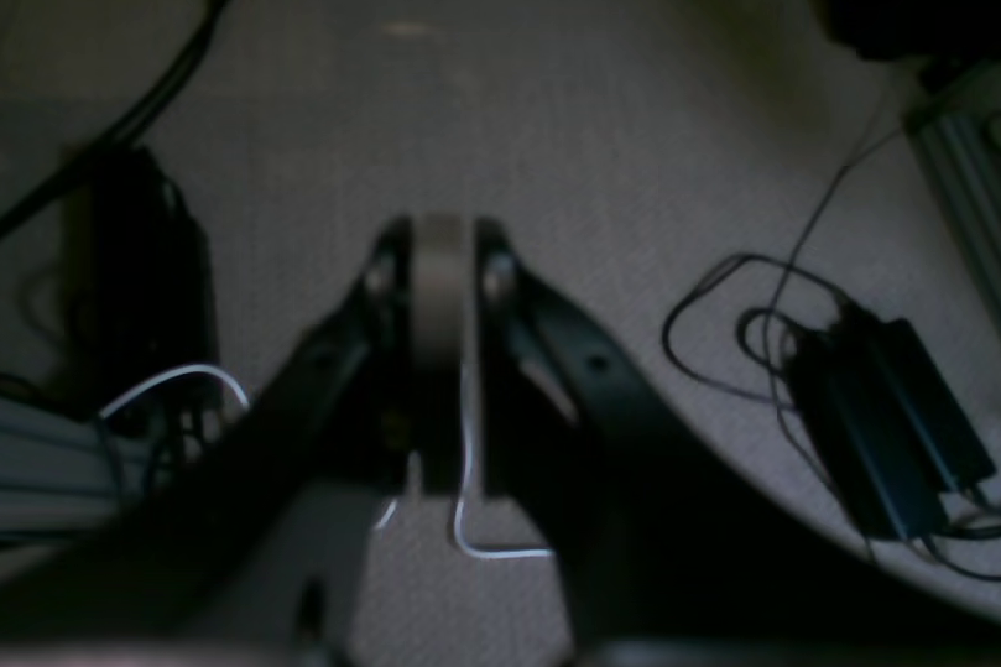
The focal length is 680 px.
From the image, the width of the black power adapter seen at [897, 444] is estimated at 17.4 centimetres.
The range from the camera to the black power adapter seen at [897, 444] is 78.4 centimetres.
